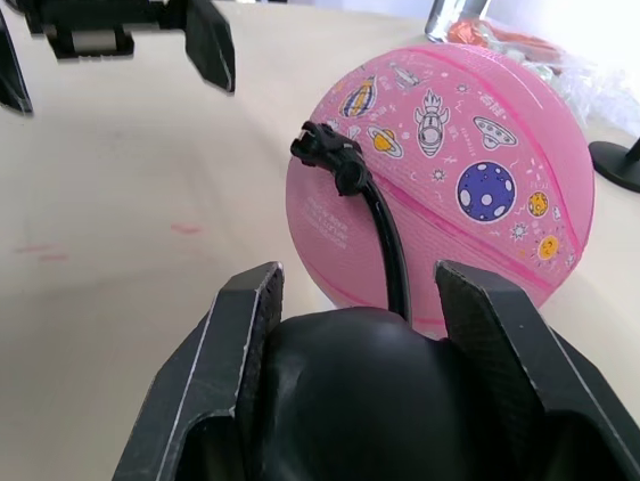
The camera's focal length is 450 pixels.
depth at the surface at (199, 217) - 33 centimetres
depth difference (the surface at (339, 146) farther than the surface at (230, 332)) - 12 centimetres
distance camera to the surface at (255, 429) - 7 centimetres
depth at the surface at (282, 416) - 7 centimetres
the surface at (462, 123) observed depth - 20 centimetres
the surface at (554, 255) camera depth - 21 centimetres
